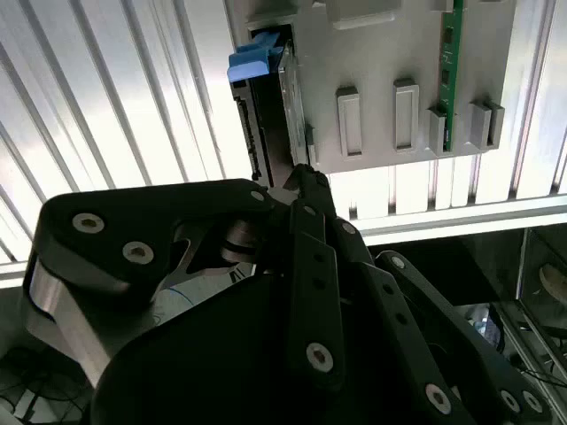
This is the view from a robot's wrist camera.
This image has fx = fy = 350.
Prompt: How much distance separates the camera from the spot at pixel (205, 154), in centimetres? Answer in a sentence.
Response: Looking through the camera, the spot at pixel (205, 154) is about 33.4 centimetres away.

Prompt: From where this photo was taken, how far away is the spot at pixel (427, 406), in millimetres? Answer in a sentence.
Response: Looking through the camera, the spot at pixel (427, 406) is about 63 millimetres away.

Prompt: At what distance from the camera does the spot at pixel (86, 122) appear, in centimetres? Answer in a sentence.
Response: From the viewpoint of this photo, the spot at pixel (86, 122) is 32.2 centimetres away.

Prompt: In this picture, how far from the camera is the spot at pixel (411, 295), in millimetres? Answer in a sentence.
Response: The spot at pixel (411, 295) lies at roughly 108 millimetres from the camera.

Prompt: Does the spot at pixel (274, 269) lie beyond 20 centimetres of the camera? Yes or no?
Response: No.

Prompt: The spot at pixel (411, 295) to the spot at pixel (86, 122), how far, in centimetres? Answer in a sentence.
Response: The vector from the spot at pixel (411, 295) to the spot at pixel (86, 122) has a length of 32.6 centimetres.

